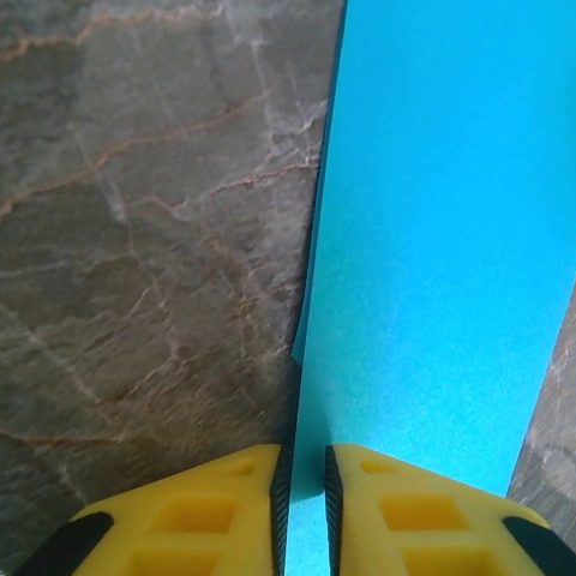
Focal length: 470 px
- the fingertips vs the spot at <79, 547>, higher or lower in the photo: Higher.
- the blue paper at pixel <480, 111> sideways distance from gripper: Right 3.2cm.
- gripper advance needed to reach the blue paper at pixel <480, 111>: 2.5cm.
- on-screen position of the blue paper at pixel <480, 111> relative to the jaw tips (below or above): Above.
